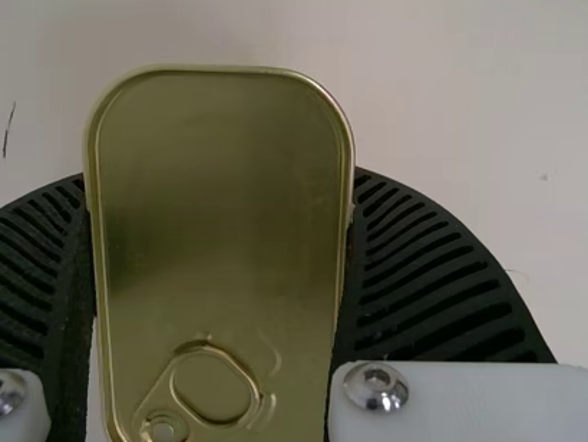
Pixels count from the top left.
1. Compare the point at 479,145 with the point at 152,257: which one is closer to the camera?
the point at 152,257
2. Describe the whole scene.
A gold-coloured rectangular tin with rounded corners and a ring pull sits between two black, ribbed gripper fingers. White parts with shiny metal screws are visible at the bottom left and bottom right. The background is a plain, pale surface with a few small dark marks.
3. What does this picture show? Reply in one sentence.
It shows a gold-coloured tin with a ring pull between the black ribbed fingers of a gripper, against a pale surface.
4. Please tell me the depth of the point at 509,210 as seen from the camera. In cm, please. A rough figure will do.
20 cm
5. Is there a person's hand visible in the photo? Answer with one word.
No
